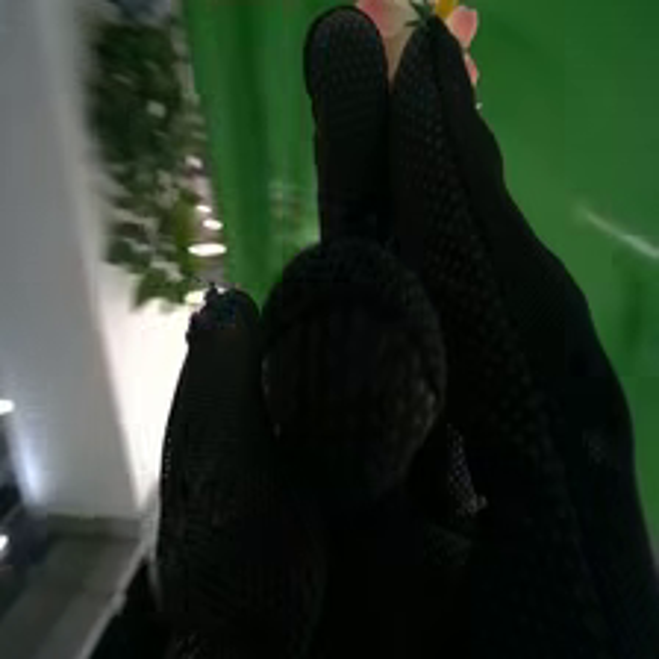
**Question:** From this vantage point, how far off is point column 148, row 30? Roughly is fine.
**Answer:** 2.4 metres or so.

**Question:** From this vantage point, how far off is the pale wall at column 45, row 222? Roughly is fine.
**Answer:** 2.3 metres or so.

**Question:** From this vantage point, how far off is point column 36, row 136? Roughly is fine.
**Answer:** 2.2 metres or so.

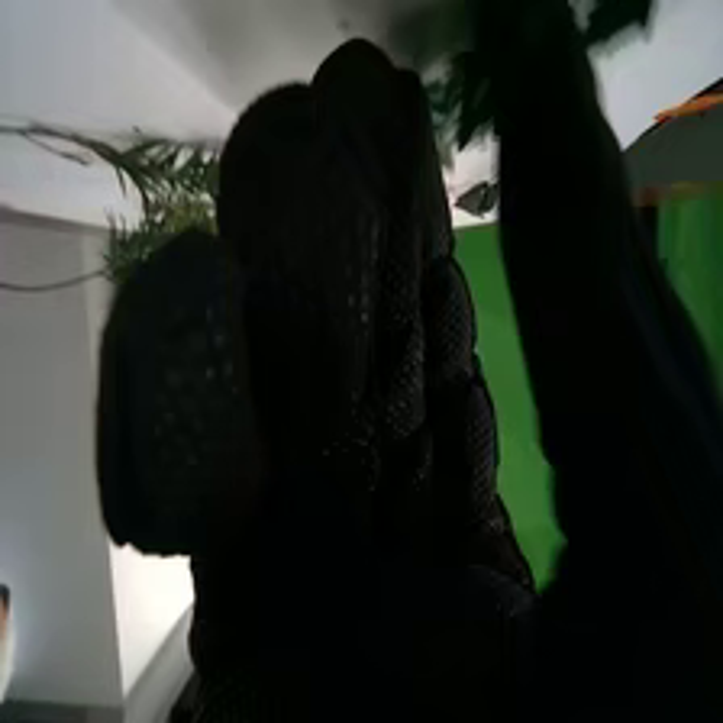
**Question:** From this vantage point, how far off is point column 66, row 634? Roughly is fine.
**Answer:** 2.6 metres or so.

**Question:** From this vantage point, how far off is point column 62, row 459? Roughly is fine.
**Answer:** 2.6 metres or so.

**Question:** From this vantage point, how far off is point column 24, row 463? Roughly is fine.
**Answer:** 2.6 metres or so.

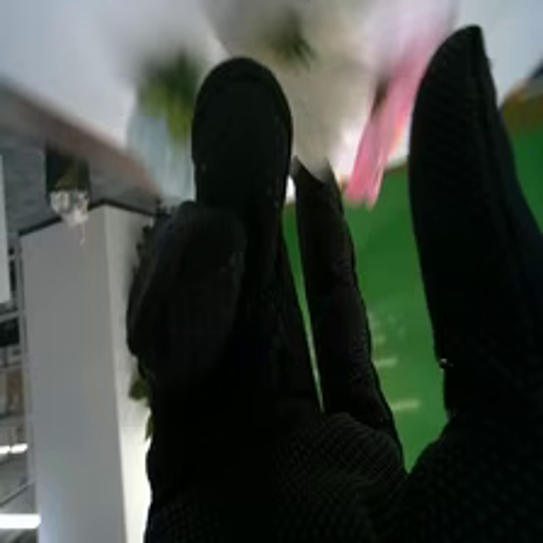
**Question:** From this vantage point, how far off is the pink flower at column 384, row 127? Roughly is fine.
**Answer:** 0.2 metres or so.

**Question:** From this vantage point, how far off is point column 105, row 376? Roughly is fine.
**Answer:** 2.6 metres or so.

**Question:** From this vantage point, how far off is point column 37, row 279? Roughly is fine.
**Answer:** 2.7 metres or so.

